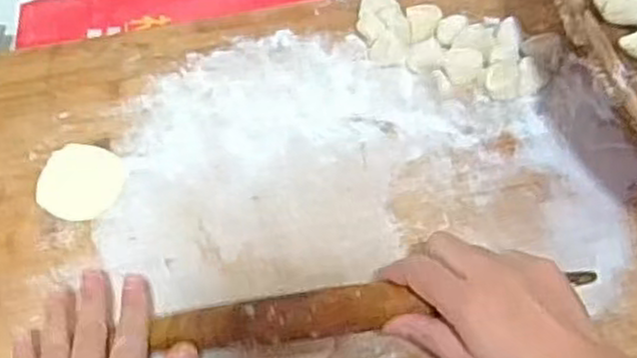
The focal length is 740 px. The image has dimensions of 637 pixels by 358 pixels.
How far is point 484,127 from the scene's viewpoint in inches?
22.15

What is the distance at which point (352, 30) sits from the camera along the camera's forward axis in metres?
0.616

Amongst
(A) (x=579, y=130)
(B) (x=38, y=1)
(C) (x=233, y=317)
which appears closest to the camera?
(C) (x=233, y=317)

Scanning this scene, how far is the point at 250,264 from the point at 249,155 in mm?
90

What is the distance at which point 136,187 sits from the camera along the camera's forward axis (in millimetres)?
521

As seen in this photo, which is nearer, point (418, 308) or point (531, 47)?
point (418, 308)

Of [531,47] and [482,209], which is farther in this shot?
[531,47]

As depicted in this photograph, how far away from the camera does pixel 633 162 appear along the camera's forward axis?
0.542 meters

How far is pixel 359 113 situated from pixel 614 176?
188 mm

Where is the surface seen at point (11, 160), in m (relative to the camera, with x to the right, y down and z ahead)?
(-0.221, -0.013, 0.531)

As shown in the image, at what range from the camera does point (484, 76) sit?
1.898ft

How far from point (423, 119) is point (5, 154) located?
0.307m

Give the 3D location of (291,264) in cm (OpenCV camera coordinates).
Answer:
(-1.8, 5.7, 48.6)

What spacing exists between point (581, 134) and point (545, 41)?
80 millimetres

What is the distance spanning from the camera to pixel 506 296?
393mm

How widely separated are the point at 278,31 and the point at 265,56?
2.9cm

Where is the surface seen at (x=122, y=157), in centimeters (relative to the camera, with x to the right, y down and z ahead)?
(-14.2, -1.5, 53.7)

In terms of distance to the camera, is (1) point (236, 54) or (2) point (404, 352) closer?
(2) point (404, 352)

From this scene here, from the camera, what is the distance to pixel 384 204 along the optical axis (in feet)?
1.698

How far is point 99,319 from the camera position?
1.390 ft

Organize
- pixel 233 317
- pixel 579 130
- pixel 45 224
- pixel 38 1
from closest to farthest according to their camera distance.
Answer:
pixel 233 317 < pixel 45 224 < pixel 579 130 < pixel 38 1

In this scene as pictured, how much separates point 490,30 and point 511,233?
176mm

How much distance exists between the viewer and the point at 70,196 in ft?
1.686
